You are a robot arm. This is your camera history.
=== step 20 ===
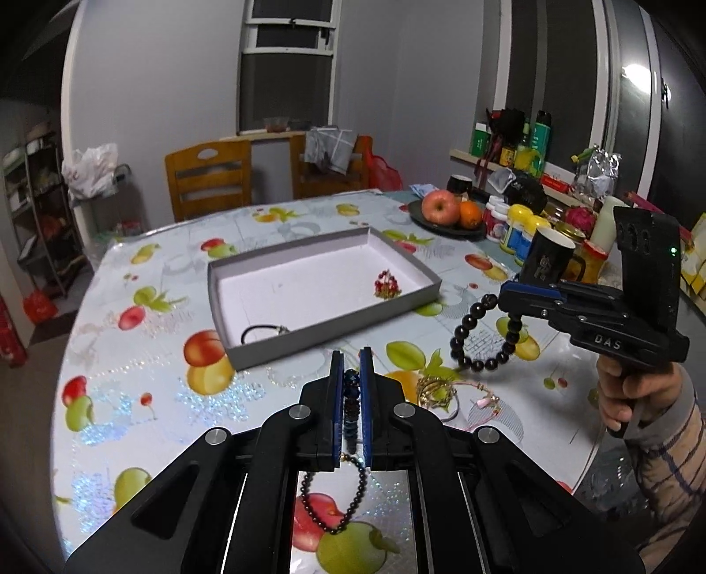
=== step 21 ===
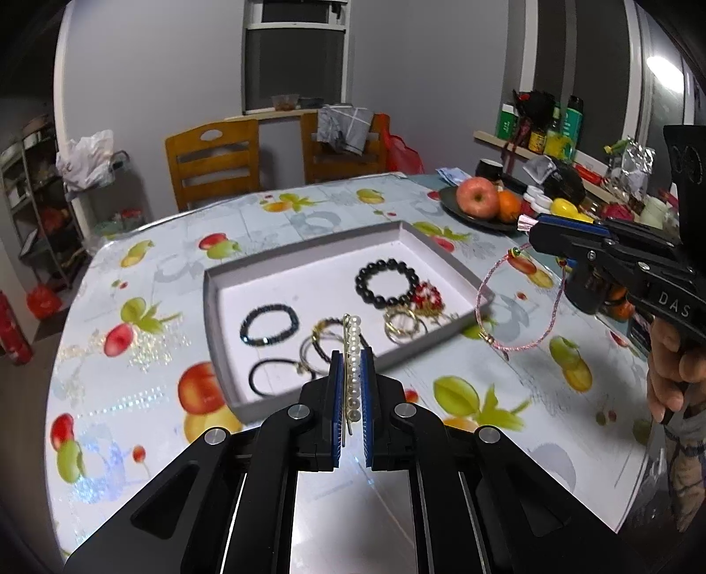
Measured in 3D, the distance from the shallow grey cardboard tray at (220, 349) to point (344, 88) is 143.2 cm.
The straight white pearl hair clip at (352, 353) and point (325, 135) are 114.6 cm apart.
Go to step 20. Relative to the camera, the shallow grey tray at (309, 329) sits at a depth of 28.2 cm.
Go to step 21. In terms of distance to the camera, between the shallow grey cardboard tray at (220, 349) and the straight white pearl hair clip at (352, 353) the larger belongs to the shallow grey cardboard tray.
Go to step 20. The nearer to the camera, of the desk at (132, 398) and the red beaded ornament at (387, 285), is the desk.
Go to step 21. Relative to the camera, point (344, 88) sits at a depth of 113.4 cm.
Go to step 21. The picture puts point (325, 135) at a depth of 103.0 cm.
